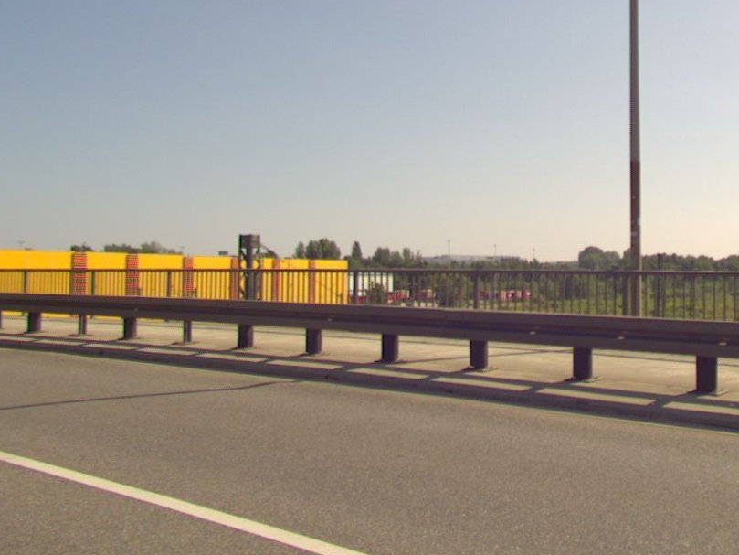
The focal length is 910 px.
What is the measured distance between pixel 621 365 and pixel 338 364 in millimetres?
3255

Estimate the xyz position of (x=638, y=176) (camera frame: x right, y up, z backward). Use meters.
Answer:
(3.53, 1.28, -11.53)

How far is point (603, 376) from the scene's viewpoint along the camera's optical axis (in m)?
8.86

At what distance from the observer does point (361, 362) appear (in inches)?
431

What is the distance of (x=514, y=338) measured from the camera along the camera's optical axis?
8896 mm

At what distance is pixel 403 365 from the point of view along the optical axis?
34.4 feet

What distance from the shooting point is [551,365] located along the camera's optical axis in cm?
1002

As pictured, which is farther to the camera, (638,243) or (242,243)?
(242,243)

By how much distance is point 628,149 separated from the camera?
11565 millimetres

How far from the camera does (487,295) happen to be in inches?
511

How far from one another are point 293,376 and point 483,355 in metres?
2.25

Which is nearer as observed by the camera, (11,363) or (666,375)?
(666,375)

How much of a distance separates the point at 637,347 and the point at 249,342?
19.9 ft

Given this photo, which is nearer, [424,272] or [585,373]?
[585,373]

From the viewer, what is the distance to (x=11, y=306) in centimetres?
1239

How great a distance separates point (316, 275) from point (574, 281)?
5060 mm

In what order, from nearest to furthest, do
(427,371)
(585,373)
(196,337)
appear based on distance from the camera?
(585,373) < (427,371) < (196,337)

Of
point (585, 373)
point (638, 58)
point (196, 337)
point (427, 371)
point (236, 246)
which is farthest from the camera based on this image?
point (236, 246)

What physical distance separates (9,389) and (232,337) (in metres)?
4.62

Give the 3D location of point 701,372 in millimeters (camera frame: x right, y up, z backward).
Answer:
(3419, -968, -9053)

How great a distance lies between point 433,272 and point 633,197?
132 inches

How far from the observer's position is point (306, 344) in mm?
13557

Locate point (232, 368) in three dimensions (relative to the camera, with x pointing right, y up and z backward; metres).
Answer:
(-1.57, -1.04, -11.32)
